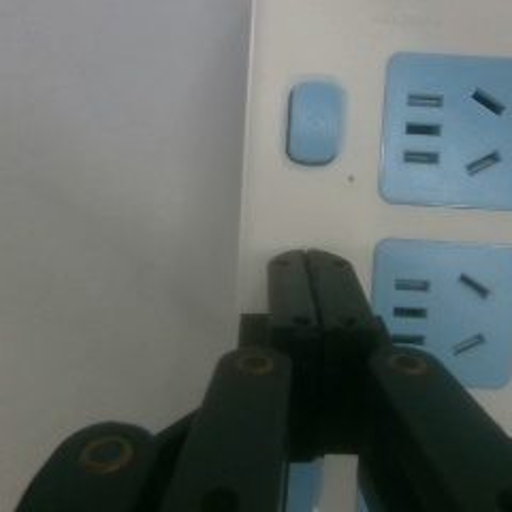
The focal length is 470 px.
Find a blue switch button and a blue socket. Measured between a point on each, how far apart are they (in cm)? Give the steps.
Blue switch button: at (314, 122), depth ≈ 10.4 cm
Blue socket: at (449, 310), depth ≈ 10.8 cm
Offset across the image ≈ 5.3 cm
Depth offset = 10.8 - 10.4 = 0.4 cm
Total distance = √(offset across the image² + depth offset²) = √(5.3² + 0.4²) = 5.3 cm
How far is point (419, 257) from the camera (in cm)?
10.7
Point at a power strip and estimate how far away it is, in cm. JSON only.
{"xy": [272, 161], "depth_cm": 10.7}
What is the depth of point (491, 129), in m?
0.105
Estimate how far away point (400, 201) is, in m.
0.106
